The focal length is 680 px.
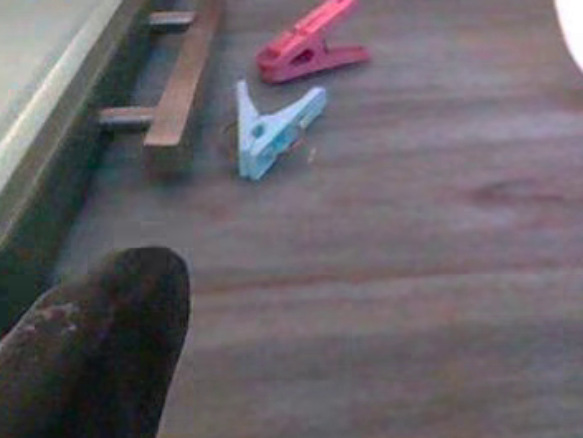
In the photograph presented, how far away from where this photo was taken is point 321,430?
14.2cm

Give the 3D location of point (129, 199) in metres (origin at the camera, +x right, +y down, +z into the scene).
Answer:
(-0.048, -0.006, 0.209)

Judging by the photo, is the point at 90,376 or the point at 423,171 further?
the point at 423,171

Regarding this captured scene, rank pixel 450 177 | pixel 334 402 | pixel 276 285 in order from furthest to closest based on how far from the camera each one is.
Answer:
pixel 450 177
pixel 276 285
pixel 334 402

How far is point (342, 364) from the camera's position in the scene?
0.155m

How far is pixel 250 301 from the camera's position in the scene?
0.172m

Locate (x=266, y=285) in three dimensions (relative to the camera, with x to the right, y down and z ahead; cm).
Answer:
(-0.6, 1.7, 17.7)

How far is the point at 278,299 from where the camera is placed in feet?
0.566

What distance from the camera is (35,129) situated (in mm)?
205

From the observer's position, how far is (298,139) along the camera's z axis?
0.765 ft

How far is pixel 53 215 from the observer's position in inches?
7.40

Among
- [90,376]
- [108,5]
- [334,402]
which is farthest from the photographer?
[108,5]

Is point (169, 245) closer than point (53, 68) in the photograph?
Yes

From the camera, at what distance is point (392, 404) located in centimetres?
14.6

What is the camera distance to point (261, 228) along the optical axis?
0.196 metres

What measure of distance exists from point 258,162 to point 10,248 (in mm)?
78

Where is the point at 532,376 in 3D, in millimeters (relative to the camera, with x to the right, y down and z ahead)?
(56, 36, 150)

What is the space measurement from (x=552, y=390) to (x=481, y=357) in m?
0.018

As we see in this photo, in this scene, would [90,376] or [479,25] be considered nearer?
[90,376]

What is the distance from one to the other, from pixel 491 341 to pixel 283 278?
0.184ft

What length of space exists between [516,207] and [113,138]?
0.444ft

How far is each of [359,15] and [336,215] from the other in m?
0.158

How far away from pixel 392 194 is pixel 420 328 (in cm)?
5.6
